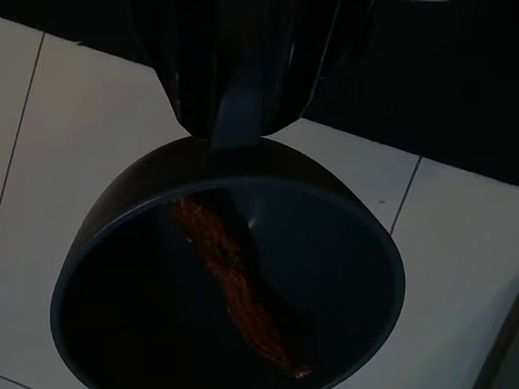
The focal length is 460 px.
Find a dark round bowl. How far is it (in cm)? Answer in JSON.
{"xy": [145, 332], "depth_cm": 18.1}
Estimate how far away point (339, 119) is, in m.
0.671
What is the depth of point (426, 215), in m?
0.682
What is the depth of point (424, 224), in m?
0.685
